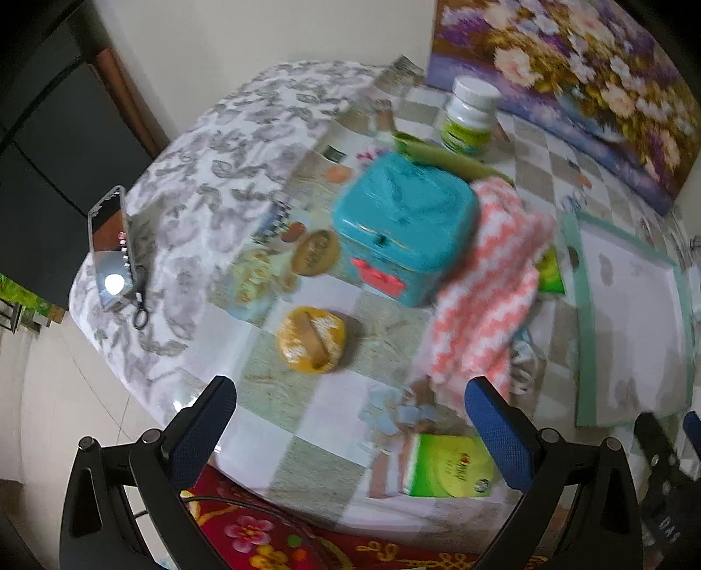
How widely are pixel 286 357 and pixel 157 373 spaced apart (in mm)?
150

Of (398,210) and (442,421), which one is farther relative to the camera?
(442,421)

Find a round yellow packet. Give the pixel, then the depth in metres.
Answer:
[312, 340], 0.197 metres

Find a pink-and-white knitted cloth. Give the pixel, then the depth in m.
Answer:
(486,294), 0.175 m

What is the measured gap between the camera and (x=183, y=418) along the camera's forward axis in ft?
0.232

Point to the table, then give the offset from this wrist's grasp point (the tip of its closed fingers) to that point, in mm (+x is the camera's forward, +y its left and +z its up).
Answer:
(307,421), offset (62, 32, -59)

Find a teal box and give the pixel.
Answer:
(405, 226)

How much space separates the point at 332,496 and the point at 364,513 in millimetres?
29

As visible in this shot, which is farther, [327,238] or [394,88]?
[394,88]

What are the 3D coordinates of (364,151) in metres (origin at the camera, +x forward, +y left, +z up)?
(0.290, -0.019, 0.181)

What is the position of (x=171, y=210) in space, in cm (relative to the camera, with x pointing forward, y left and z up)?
(28.8, 23.8, 12.1)

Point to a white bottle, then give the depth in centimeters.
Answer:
[471, 116], 21.3 centimeters

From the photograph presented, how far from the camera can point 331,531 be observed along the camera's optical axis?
15.6cm

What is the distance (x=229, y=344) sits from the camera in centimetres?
21.3

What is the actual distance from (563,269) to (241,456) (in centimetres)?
36.2

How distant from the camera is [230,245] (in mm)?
256

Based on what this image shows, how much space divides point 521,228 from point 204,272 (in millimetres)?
283

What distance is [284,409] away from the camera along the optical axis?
0.647 ft

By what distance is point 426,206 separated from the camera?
0.149 m

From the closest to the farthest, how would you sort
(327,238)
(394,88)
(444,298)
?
(444,298) < (327,238) < (394,88)

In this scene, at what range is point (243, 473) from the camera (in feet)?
0.583

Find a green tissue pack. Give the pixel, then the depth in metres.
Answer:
(451, 467), 0.149 metres

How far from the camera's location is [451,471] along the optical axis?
0.484 feet
